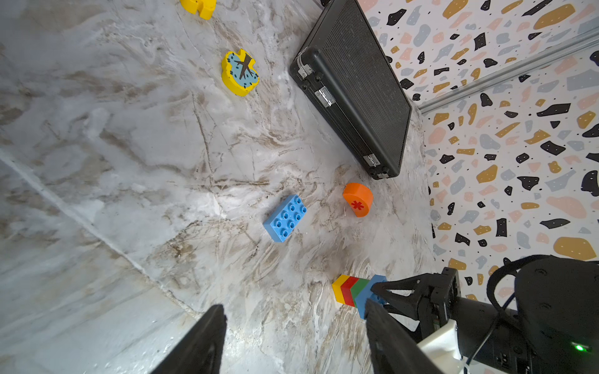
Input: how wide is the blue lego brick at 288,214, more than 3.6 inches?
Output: no
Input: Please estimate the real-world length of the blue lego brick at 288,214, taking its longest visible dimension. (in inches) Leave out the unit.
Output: 2.5
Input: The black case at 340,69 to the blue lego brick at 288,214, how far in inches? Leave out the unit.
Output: 9.4
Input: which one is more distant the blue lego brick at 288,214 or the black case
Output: black case
